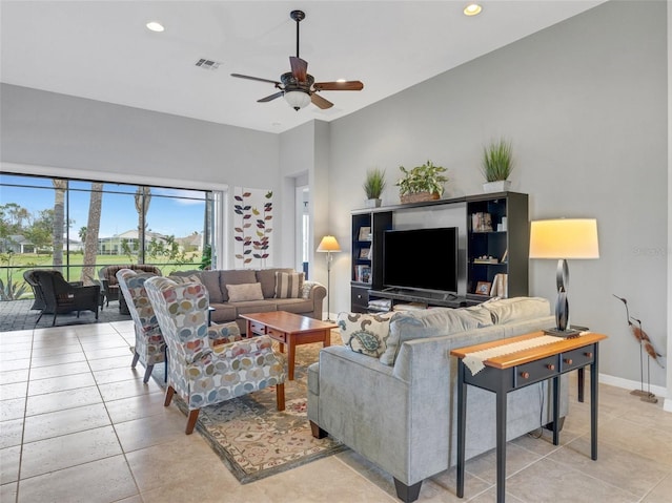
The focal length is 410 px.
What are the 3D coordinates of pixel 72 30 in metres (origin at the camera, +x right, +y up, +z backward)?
(-2.78, 2.33, -4.28)

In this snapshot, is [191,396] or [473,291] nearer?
[191,396]

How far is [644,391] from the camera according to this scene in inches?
138

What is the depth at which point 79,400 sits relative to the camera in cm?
336

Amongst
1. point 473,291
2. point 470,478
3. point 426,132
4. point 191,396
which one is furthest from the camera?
point 426,132

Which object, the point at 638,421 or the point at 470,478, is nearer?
the point at 470,478

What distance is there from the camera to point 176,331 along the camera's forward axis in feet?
8.66

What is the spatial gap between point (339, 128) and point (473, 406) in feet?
19.3

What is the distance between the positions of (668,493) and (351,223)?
197 inches

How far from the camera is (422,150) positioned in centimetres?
569

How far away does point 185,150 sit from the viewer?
716 cm

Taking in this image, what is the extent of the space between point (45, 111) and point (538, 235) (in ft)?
22.3

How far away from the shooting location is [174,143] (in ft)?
23.1

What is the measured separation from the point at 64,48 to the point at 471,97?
4.84 m

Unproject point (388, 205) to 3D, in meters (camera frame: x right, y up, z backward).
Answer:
(0.77, 0.67, -5.90)

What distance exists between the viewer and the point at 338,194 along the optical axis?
23.6 feet

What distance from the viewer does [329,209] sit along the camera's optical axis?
24.3 feet

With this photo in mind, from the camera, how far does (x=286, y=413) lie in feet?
10.1

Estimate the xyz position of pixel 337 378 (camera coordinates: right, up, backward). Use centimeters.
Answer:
(1, -76, -244)

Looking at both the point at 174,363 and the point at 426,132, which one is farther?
the point at 426,132

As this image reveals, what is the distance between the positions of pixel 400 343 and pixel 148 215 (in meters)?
7.80

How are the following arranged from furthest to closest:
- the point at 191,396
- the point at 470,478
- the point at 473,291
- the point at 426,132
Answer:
the point at 426,132 → the point at 473,291 → the point at 191,396 → the point at 470,478

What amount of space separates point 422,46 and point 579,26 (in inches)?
61.1
